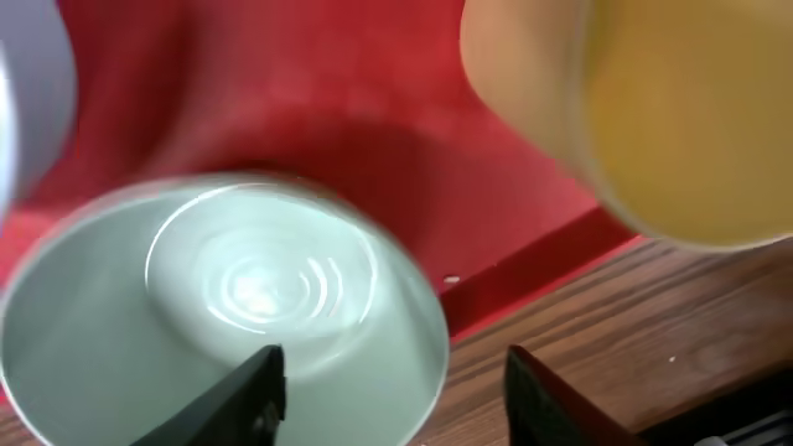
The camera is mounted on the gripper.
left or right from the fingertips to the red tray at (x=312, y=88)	left
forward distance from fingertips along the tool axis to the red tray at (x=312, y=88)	0.065 meters
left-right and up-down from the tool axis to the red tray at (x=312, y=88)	left by 0.027 meters and up by 0.055 meters
